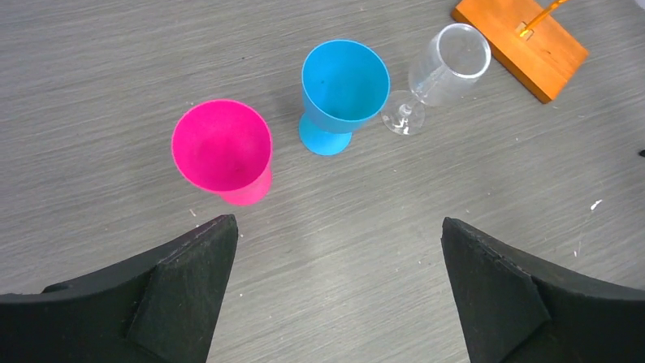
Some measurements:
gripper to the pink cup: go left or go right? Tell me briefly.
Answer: Left, as far as I can tell.
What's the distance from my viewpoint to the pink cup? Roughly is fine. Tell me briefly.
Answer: Estimated at 367 mm.
